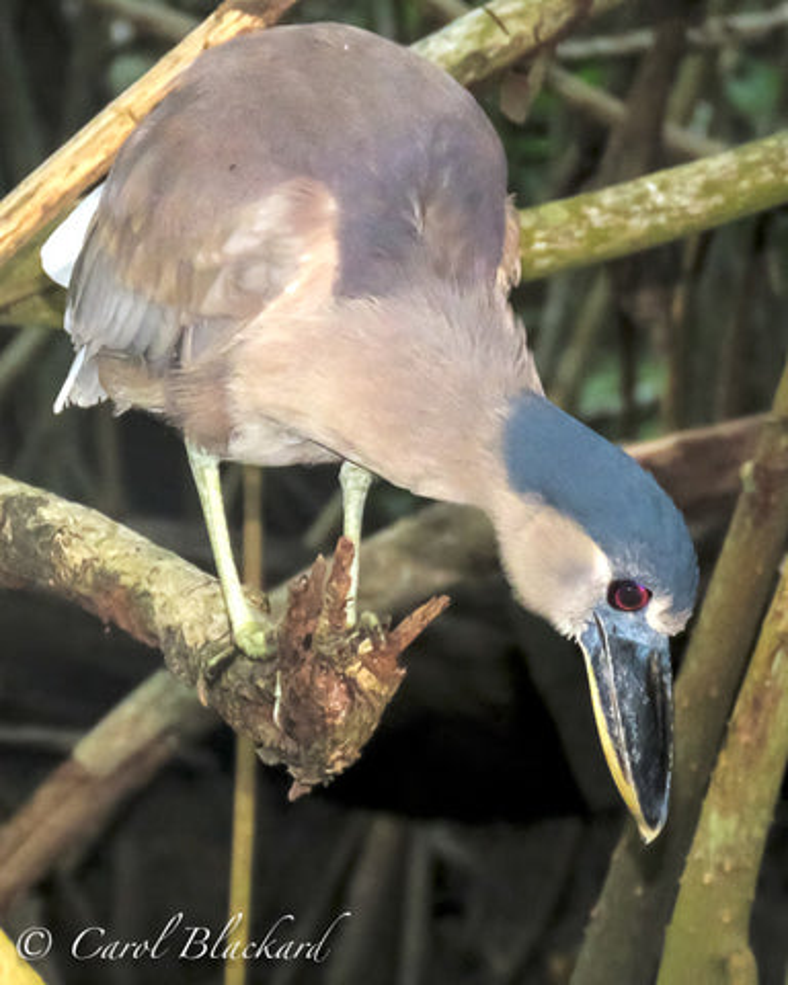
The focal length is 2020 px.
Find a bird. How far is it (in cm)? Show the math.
Position in the image: (370, 343)
Opposite edges: (161, 103), (672, 743)
Span in the image = √((672 − 161)² + (743 − 103)²) = 819 px
Actual span ≈ 28.0 cm
Distance from the camera = focal length × actual span / span in the image = 2020 × 28.0 / 819 = 69.1 cm
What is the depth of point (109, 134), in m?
0.698
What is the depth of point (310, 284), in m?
0.685
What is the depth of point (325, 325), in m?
0.673
